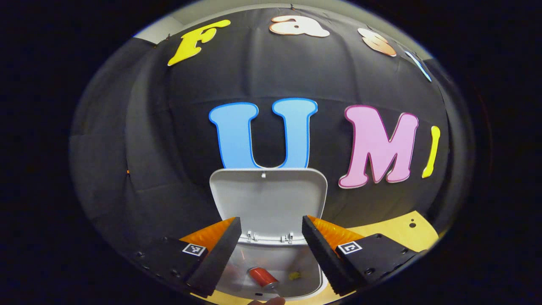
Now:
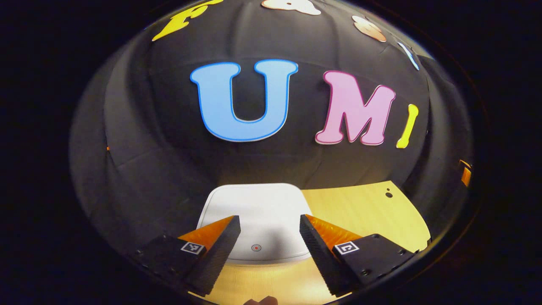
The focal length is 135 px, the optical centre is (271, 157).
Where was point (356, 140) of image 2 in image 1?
[381, 180]
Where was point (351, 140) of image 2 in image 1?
[377, 181]
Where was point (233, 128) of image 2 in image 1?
hidden
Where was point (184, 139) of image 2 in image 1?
[205, 177]
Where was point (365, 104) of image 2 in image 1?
[389, 139]
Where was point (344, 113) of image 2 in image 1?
[368, 154]
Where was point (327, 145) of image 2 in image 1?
[351, 189]
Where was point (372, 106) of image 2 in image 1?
[397, 141]
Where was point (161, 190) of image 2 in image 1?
[178, 219]
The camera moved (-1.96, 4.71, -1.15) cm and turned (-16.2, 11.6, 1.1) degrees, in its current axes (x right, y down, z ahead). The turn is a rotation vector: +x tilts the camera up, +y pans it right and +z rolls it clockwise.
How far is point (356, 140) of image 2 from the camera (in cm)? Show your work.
Match in image 1: (381, 180)
Lens distortion: too large to triangulate
Depth ≈ 48.0 cm
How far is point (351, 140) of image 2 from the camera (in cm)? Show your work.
Match in image 1: (377, 181)
Lens distortion: too large to triangulate
Depth ≈ 48.0 cm
